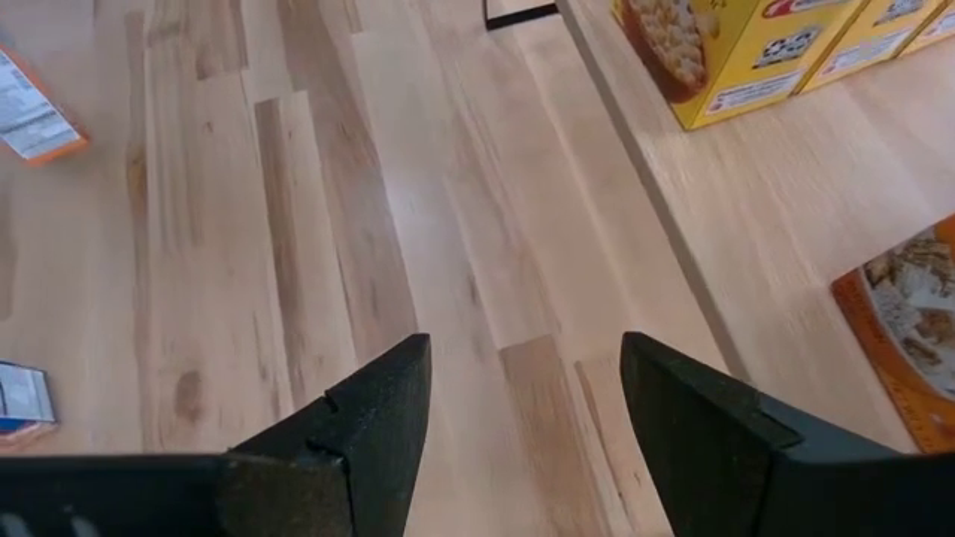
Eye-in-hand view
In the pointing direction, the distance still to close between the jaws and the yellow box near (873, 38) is 4 inches.
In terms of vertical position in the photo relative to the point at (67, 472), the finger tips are further up.
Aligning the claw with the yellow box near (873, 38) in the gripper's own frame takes 5 inches right and 3 inches up.
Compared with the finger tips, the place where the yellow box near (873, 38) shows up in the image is higher.
